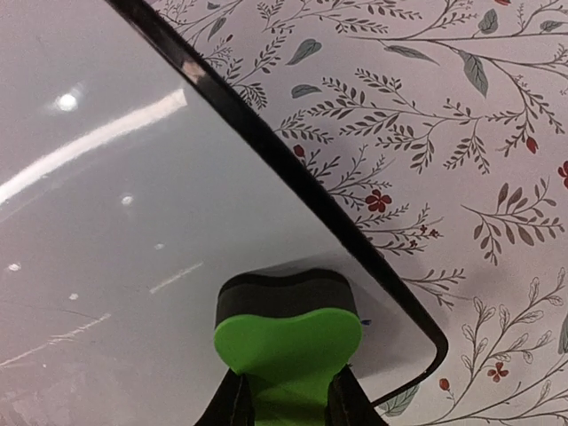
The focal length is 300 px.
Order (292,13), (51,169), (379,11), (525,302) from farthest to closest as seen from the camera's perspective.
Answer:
(292,13), (379,11), (525,302), (51,169)

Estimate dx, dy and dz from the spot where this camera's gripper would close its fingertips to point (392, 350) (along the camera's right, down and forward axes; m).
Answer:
(0.042, 0.003, 0.014)

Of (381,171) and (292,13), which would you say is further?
(292,13)

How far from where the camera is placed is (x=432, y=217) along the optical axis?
0.523 feet

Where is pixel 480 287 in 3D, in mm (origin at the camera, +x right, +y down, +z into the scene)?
(108, 42, 141)

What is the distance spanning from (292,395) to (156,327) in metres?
0.051

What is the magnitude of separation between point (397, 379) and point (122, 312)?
4.75 inches

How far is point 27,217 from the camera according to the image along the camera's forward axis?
71 mm

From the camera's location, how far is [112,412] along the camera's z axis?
0.118 meters

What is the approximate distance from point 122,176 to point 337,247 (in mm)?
61

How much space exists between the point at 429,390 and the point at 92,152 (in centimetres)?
19.2

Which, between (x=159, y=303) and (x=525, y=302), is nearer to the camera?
(x=159, y=303)

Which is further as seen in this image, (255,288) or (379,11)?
(379,11)

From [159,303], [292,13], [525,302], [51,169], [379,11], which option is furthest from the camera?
[292,13]

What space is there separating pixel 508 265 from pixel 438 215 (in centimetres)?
5.2

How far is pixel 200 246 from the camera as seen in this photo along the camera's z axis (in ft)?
0.265

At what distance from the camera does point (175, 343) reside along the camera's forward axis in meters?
0.097

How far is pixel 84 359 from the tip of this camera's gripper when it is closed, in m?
0.088

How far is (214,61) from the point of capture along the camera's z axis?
0.255m

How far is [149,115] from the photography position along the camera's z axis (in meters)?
0.065

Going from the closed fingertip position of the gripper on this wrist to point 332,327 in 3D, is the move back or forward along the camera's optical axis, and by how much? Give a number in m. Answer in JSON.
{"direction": "back", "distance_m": 0.022}

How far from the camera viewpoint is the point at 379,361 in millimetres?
111

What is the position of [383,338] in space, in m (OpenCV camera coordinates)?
(0.037, 0.048, 0.103)

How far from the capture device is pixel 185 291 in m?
0.087

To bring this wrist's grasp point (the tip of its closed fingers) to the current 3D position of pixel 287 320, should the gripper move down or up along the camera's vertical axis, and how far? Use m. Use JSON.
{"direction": "up", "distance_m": 0.026}

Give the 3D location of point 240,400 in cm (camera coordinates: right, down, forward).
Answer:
(-1.3, 5.6, 7.7)

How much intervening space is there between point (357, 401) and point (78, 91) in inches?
4.20
